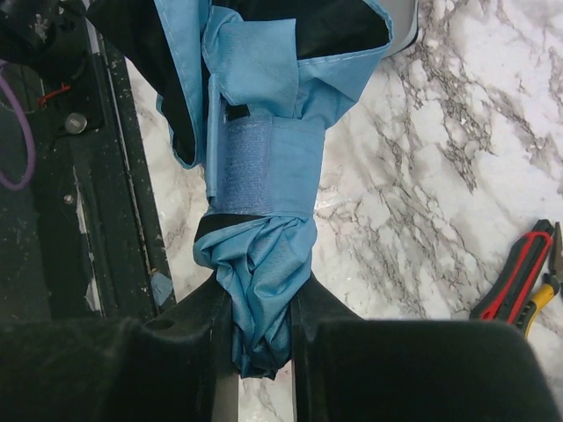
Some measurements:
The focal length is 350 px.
Find a blue fastening strap. Give the pixel, then the depth in centimeters.
column 265, row 162, 10 cm
